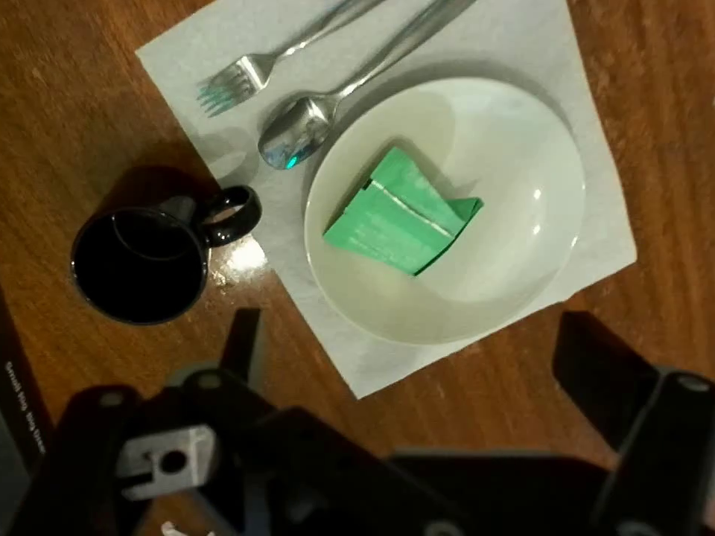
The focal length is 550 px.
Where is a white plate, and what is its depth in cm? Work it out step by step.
Position in the image: (487, 140)
Edges: (341, 313), (547, 107)
Span in pixels = √((547 − 341)² + (313 − 107)²) = 291 px
Physical span ≈ 21.7 cm
Depth = focal length × physical span / span in pixels = 550 × 21.7 / 291 = 41.0 cm
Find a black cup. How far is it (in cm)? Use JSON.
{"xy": [146, 239], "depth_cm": 41.9}
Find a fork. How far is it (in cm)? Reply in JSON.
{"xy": [242, 79], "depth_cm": 37.9}
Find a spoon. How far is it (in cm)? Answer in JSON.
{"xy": [295, 135], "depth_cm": 38.2}
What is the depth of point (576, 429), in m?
0.573
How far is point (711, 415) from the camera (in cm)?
10.3
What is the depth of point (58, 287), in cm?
44.1
